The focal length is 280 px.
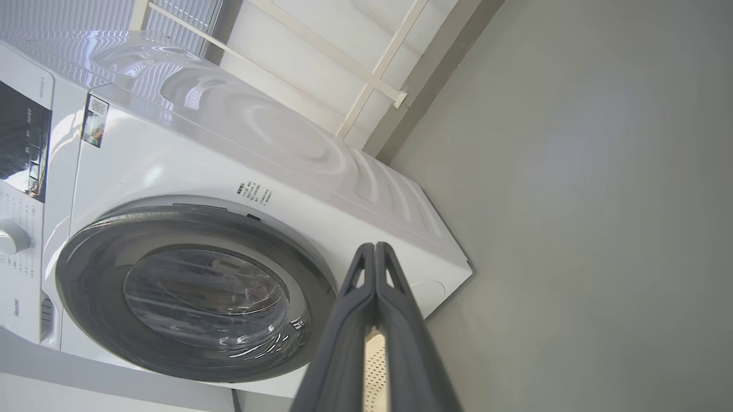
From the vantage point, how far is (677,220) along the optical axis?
0.335 m

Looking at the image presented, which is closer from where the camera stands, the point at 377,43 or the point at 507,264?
the point at 507,264

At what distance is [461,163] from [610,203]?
42.3 cm

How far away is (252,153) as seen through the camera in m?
0.424

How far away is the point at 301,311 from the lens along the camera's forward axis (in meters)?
0.520

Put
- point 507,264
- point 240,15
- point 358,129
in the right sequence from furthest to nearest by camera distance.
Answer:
point 358,129 → point 240,15 → point 507,264

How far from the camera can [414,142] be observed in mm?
1150

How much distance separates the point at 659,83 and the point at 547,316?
0.406 meters

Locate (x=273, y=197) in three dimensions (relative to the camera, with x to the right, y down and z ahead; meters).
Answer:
(-0.143, -0.011, 0.424)

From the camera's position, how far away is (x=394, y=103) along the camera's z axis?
3.828 feet

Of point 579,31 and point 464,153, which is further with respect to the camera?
point 464,153

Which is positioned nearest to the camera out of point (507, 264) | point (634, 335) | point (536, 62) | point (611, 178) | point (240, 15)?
point (634, 335)

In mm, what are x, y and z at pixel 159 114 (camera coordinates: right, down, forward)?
(-270, -119, 355)

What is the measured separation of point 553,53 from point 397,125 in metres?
0.570

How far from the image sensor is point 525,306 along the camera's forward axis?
0.471 m

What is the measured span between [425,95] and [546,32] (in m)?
0.442

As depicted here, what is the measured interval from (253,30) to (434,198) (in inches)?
34.77

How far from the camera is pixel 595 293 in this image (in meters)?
0.385

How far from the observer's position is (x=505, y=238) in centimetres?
56.9

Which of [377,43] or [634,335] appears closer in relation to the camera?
[634,335]

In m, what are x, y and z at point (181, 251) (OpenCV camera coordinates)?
(-0.291, 0.072, 0.431)

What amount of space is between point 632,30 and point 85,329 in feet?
3.583

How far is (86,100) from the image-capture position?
12.19 inches
